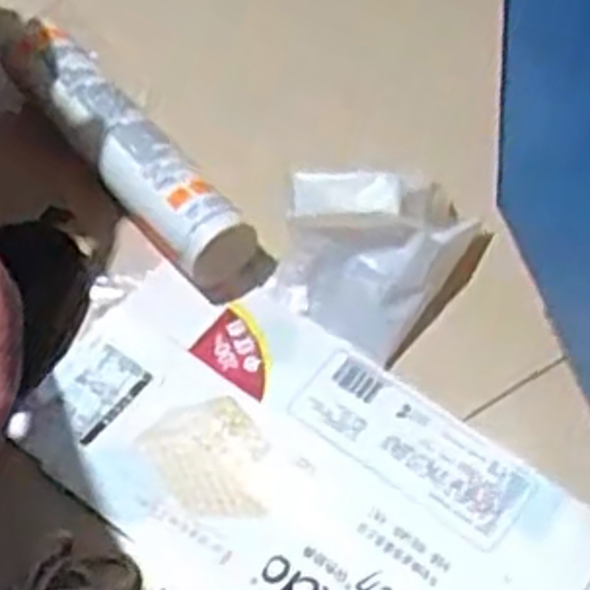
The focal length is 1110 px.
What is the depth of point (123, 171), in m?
0.66
